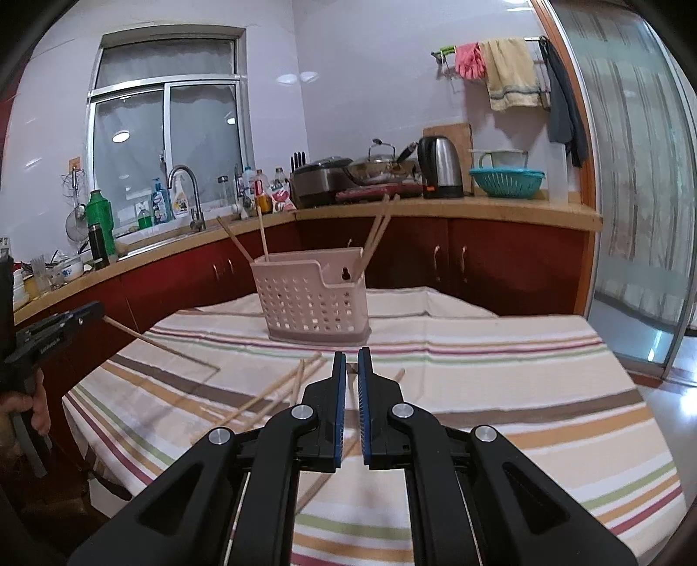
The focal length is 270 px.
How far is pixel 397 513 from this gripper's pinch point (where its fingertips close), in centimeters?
15.6

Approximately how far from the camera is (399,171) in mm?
1002

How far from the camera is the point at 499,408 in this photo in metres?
0.25

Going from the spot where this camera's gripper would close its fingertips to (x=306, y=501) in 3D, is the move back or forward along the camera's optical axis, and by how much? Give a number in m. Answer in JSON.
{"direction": "forward", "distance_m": 0.056}

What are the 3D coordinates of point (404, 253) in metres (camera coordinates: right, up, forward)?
(0.168, 0.127, 0.806)

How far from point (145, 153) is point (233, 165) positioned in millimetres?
637

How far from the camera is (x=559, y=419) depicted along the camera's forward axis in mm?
206

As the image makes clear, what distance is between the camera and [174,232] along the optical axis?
1.22 meters

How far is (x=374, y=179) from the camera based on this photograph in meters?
1.02

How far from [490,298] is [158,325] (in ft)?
2.97

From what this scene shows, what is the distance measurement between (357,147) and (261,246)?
0.89m

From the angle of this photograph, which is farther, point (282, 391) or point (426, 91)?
point (426, 91)

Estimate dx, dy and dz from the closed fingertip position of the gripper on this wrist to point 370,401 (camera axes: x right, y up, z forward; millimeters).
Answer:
(5, 2, -48)

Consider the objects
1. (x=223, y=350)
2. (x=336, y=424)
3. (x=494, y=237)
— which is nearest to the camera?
(x=336, y=424)

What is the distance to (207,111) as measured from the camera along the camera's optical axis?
1.30m

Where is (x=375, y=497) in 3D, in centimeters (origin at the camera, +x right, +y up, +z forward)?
(2.2, -17.8, 18.4)

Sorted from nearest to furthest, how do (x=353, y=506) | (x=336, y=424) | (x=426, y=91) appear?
(x=336, y=424) < (x=353, y=506) < (x=426, y=91)

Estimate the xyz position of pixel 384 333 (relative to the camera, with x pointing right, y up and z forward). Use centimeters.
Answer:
(5.9, -6.6, 44.6)

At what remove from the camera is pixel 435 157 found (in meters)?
0.76

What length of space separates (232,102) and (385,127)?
1.13m

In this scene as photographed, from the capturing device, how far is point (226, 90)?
4.393ft

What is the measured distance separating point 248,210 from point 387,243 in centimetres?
95.2

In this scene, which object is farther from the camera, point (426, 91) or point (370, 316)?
point (426, 91)

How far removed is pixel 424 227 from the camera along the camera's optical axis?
725 millimetres

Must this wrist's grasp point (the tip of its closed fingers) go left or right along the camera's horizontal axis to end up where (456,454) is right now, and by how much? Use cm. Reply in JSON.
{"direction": "right", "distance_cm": 2.8}

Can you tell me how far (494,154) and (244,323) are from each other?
99.6 cm

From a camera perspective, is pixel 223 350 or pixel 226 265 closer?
pixel 223 350
